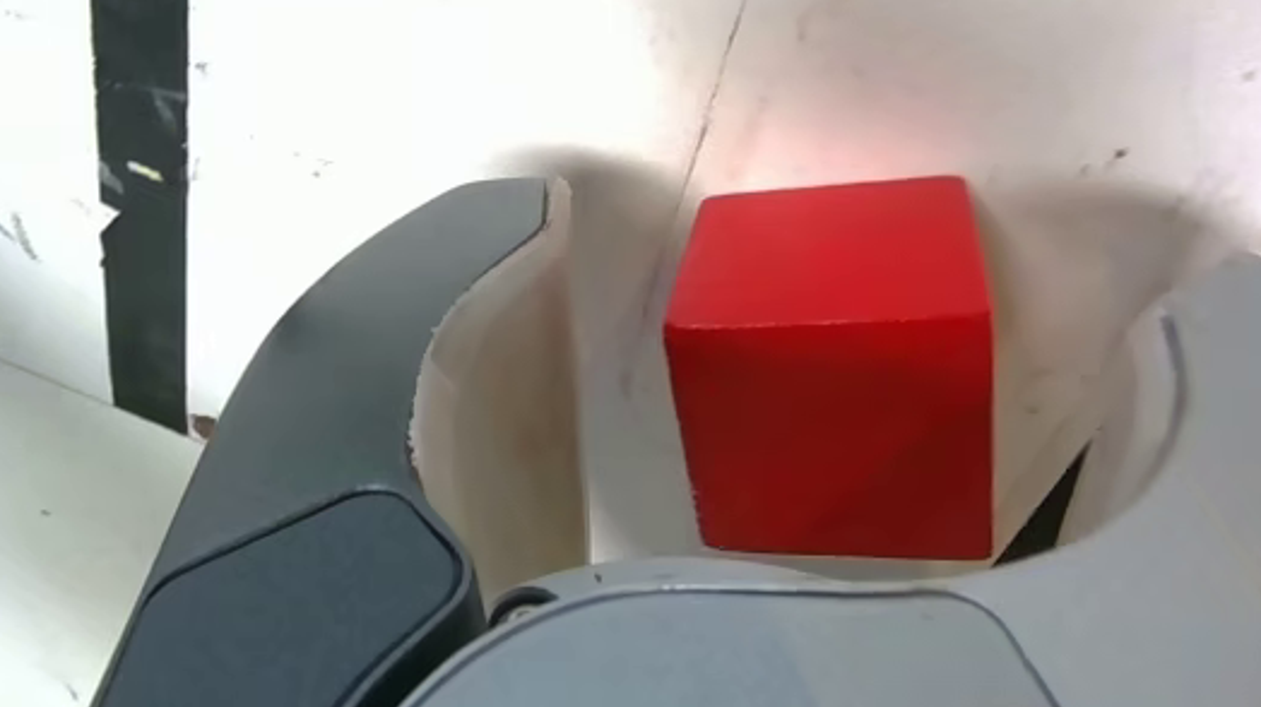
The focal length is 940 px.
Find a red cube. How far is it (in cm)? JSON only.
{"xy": [831, 318], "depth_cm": 11.6}
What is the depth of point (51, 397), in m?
0.228
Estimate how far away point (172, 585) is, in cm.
7.0
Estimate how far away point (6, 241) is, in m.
0.204
